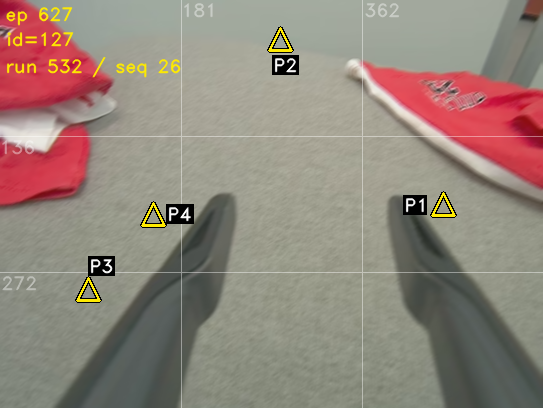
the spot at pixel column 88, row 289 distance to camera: 20.1 centimetres
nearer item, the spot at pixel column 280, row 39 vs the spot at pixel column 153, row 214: the spot at pixel column 153, row 214
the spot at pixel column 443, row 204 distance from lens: 24.3 centimetres
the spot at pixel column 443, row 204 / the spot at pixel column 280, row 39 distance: 59.7 centimetres
